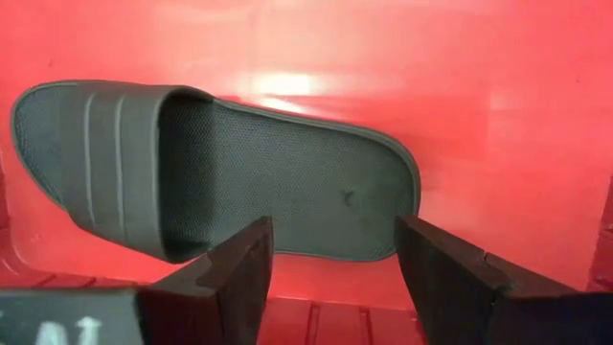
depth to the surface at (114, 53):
203 mm.
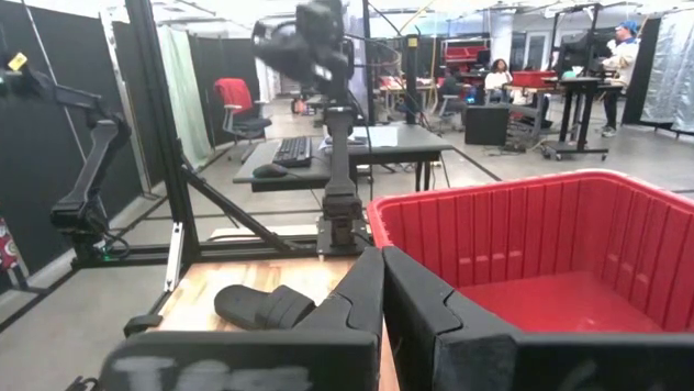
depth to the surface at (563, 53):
4516 mm.
